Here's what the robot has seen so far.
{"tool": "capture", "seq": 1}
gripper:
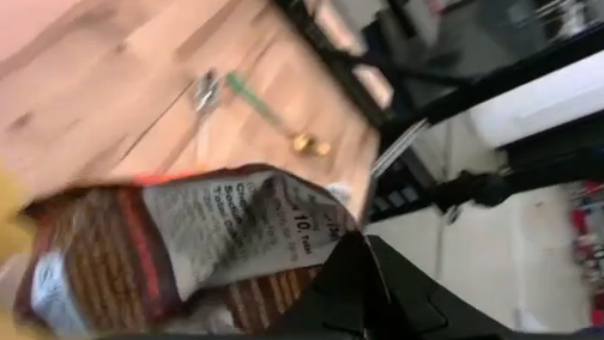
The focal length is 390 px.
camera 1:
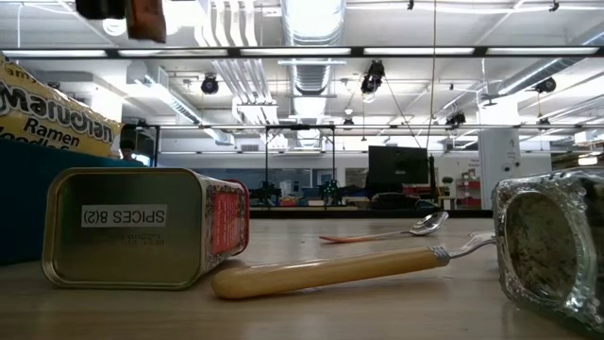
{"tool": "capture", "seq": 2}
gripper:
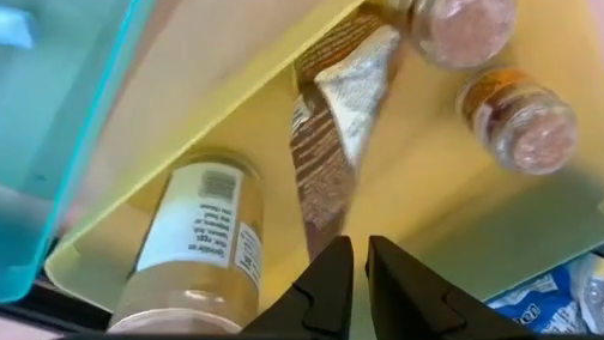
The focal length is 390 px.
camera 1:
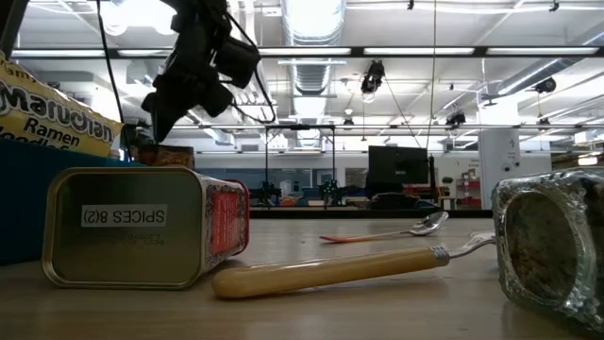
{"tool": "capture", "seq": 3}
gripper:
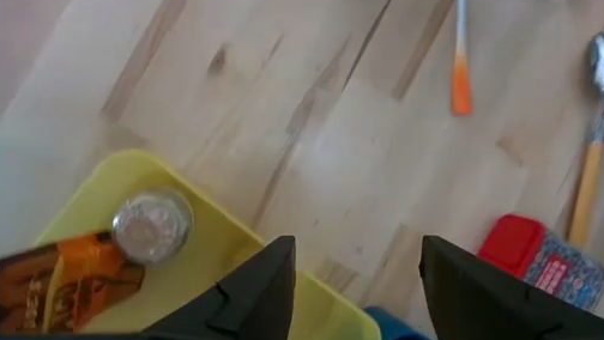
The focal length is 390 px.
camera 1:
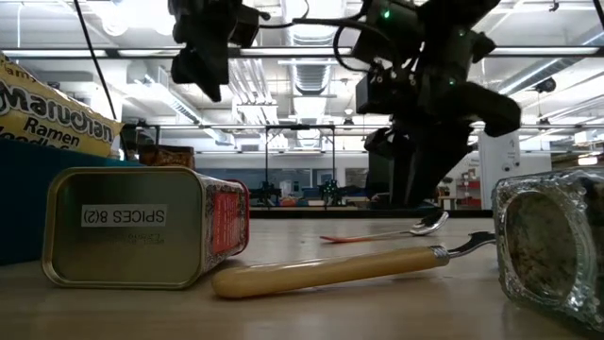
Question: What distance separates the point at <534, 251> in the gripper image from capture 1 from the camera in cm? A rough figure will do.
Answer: 440

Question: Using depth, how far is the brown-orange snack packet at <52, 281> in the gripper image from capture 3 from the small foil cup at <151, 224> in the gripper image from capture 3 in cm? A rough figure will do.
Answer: 5

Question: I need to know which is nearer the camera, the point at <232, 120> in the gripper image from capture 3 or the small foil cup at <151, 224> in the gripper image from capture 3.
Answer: small foil cup at <151, 224> in the gripper image from capture 3

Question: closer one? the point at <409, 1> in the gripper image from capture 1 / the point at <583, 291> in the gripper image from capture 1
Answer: point at <409, 1> in the gripper image from capture 1

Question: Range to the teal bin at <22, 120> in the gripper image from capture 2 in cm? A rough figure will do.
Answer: 22

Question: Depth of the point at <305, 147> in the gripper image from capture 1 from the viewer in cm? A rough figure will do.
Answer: 63

